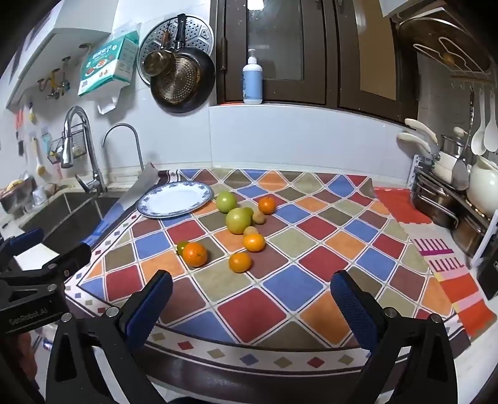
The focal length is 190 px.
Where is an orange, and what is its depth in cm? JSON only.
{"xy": [194, 253], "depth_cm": 28.8}
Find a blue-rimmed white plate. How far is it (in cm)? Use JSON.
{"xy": [171, 199], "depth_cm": 50.9}
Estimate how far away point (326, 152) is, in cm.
55.5
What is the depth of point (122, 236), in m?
0.363
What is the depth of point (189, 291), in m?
0.258
